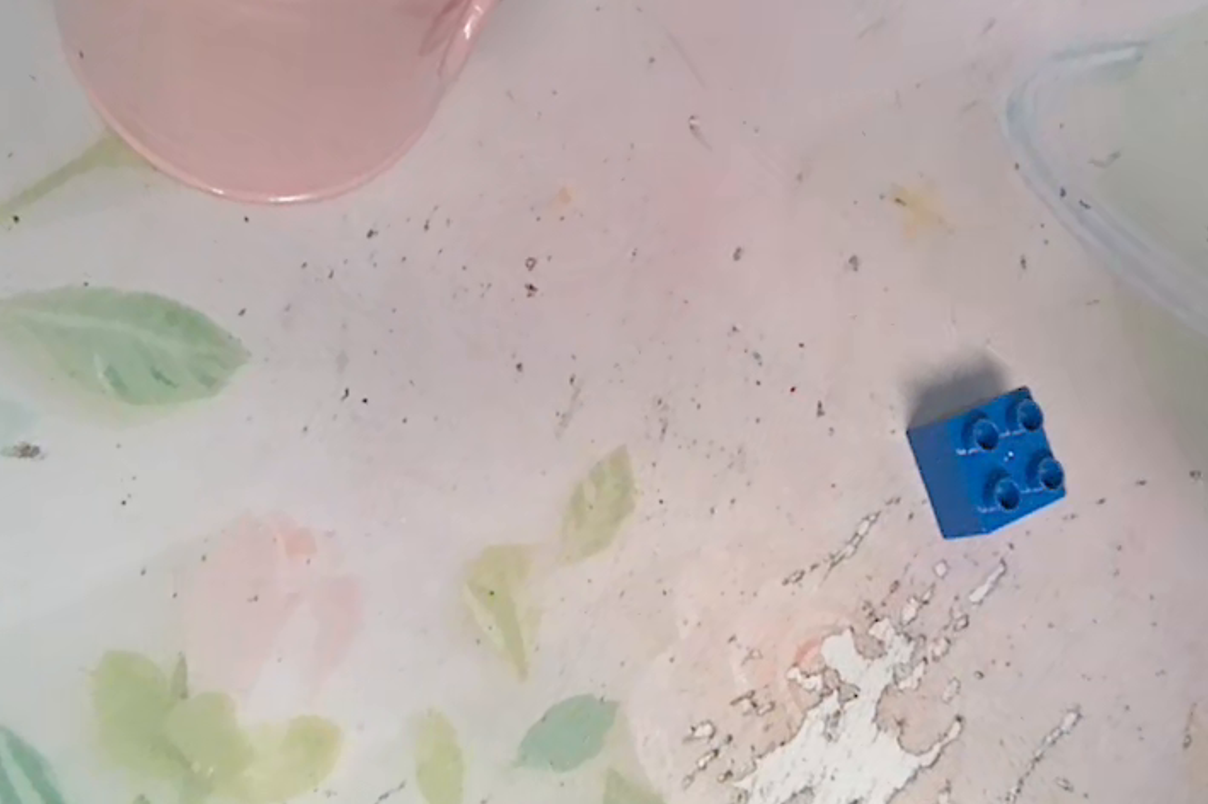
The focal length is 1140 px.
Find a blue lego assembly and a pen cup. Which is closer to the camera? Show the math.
Blue lego assembly: at (985, 459), depth ≈ 31.8 cm
Pen cup: at (270, 62), depth ≈ 21.3 cm
Compare the depths: 21.3 < 31.8
Answer: pen cup
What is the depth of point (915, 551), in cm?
32.4
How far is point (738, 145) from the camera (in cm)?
32.7
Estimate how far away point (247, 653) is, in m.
0.26
